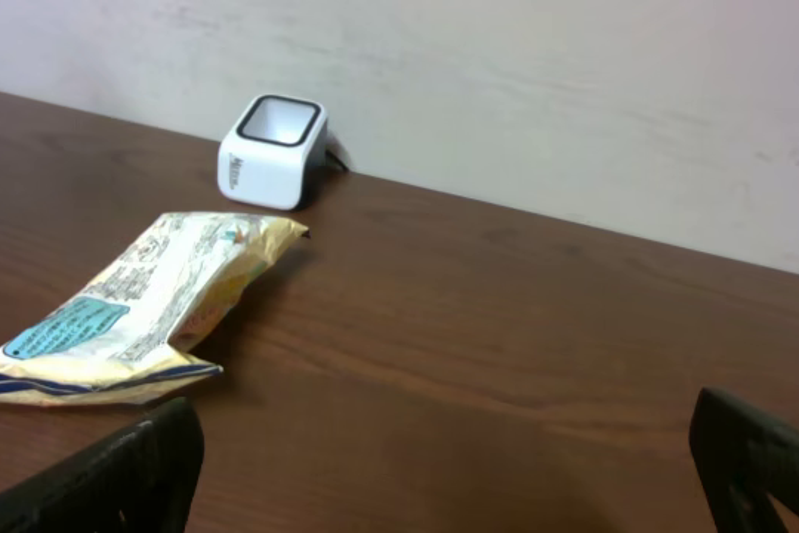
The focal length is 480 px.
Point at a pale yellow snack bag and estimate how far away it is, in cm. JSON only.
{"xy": [102, 354], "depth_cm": 24.8}
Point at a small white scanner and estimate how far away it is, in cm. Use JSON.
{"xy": [272, 148], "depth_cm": 48.1}
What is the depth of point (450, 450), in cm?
29.0
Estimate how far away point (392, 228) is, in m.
0.516
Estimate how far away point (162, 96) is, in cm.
61.9
